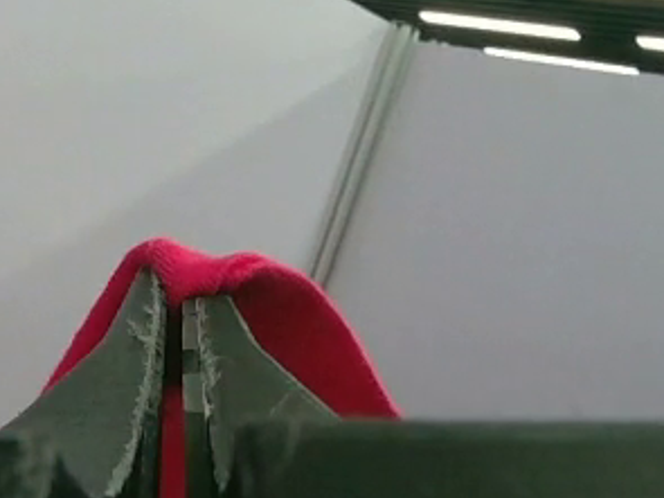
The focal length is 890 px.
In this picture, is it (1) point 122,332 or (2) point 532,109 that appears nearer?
(1) point 122,332

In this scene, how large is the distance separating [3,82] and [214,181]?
318 mm

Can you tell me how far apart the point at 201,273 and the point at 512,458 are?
0.101 m

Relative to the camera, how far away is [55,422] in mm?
82

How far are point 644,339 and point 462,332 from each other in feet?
0.708

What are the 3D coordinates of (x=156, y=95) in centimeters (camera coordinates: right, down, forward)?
(-20.4, -17.8, 100.1)

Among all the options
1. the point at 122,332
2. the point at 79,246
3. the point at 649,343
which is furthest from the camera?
the point at 649,343

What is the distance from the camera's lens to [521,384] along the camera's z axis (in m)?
1.121

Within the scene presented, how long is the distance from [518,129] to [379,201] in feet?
0.709

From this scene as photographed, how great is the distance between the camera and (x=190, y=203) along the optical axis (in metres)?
1.084

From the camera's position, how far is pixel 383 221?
1.266 meters

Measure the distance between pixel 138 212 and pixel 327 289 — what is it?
356 millimetres

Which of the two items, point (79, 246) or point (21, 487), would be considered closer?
point (21, 487)

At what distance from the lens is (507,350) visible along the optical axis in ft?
3.733

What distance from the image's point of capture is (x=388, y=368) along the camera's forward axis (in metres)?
1.213

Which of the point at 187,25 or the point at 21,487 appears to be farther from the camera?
the point at 187,25

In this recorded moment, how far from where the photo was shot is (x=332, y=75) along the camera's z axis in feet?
3.948

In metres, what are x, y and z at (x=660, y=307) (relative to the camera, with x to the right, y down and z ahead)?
(0.363, 0.063, 1.060)

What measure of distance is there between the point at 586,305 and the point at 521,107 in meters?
0.270

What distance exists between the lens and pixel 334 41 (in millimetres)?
1189

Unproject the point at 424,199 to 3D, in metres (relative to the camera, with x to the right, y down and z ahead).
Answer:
(0.122, -0.070, 1.240)

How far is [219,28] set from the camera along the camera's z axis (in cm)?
103.8

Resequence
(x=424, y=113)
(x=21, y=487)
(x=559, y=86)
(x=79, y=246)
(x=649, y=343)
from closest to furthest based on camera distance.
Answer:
(x=21, y=487) → (x=79, y=246) → (x=649, y=343) → (x=559, y=86) → (x=424, y=113)
